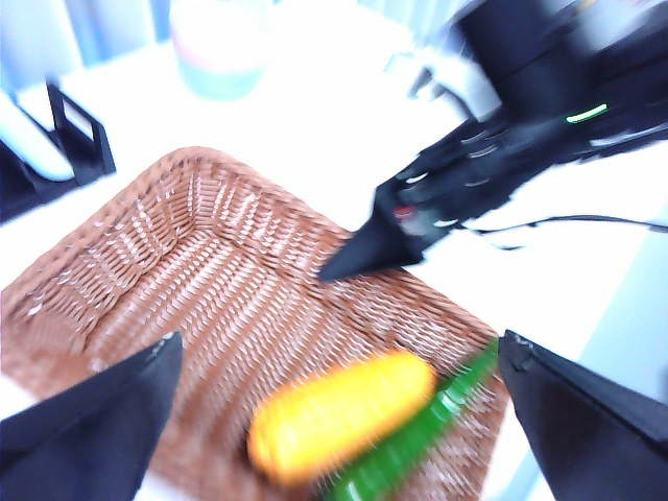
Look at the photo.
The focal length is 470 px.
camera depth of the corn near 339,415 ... 294 mm
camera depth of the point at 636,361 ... 532 mm
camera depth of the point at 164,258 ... 413 mm
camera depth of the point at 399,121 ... 762 mm
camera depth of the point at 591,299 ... 575 mm
